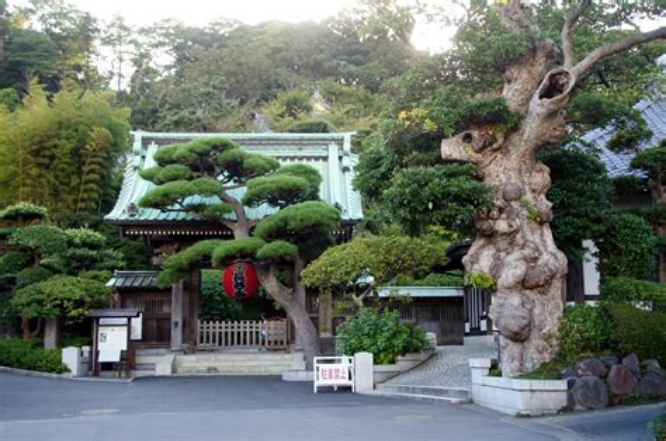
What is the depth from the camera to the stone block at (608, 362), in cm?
1123.0
